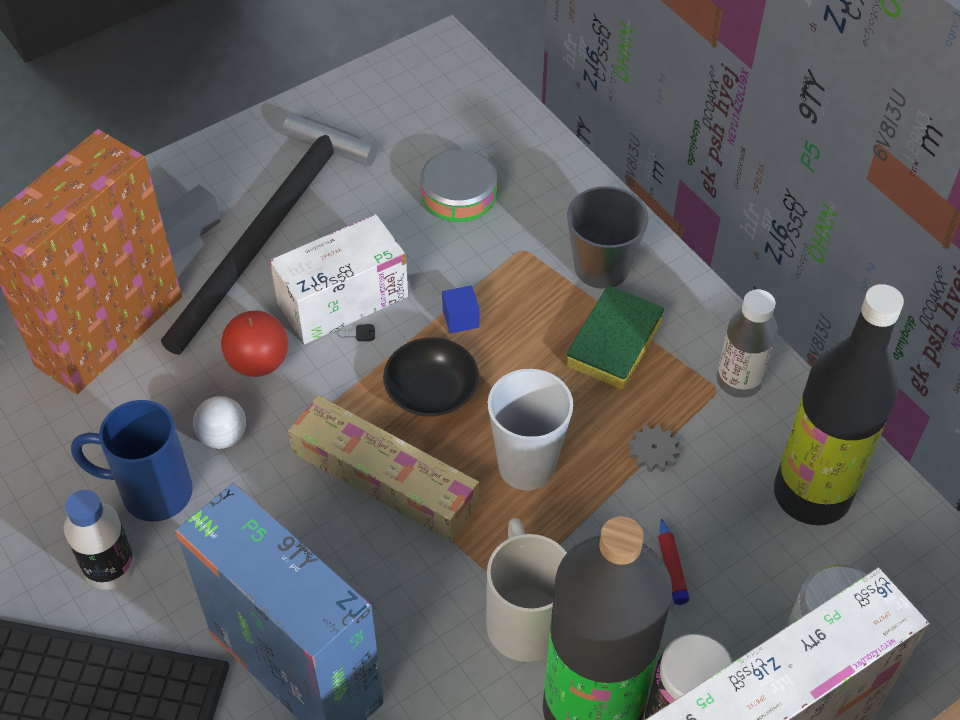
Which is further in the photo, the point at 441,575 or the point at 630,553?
the point at 441,575

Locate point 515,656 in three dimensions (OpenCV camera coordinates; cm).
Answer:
(3.2, 26.5, 129.2)

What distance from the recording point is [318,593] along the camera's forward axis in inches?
44.15

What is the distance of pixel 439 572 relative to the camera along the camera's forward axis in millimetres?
1350

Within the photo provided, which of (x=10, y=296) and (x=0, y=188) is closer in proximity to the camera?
(x=10, y=296)

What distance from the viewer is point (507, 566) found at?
4.229 feet

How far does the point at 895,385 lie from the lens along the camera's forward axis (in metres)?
1.238

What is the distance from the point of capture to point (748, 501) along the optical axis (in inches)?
54.96

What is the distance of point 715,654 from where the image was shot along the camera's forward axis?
1139mm

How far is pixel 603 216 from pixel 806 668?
667mm

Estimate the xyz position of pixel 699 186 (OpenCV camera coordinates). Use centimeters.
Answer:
(27.5, -21.8, 181.4)

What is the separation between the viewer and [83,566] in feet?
4.290

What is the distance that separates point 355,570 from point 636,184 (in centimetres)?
80.5

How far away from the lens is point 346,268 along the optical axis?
57.88 inches

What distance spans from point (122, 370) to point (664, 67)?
745 mm

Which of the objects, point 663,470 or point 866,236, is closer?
point 663,470

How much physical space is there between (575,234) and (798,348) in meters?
0.447
